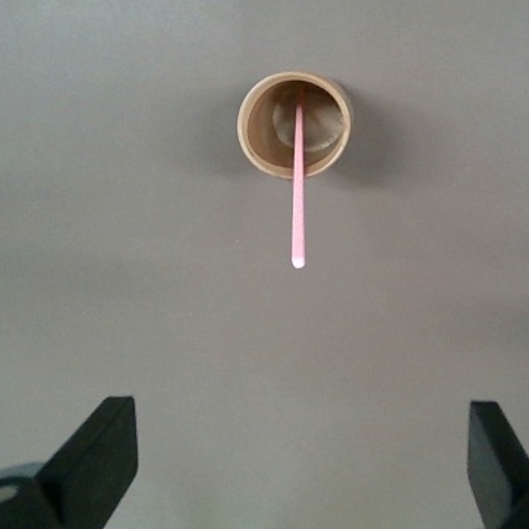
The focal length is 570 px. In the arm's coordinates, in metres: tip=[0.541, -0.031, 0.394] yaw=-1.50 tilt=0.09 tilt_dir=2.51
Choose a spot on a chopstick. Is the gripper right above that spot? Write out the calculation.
Chopstick: pixel (298, 186)
Going straight down, the gripper lands at: (354, 192)
Offset right in the picture ≈ -0.037 m
Offset up in the picture ≈ 0.026 m
Picture right, in the arm's axes = (cos(yaw), sin(yaw)) = (cos(-1.50), sin(-1.50)) = (0.071, -0.997)
Picture up, in the arm's axes = (-sin(yaw), cos(yaw)) = (0.997, 0.071)
Move = offset right × picture right + offset up × picture up = -0.037 × (0.071, -0.997) + 0.026 × (0.997, 0.071) = (0.023, 0.039) m
Target = tip + move = (0.541, -0.031) + (0.023, 0.039) = (0.564, 0.008) m
Length of the move = √(0.023² + 0.039²) = 0.045 m
Lined up (within 0.02 m)? 0.045 ≥ 0.02, so no
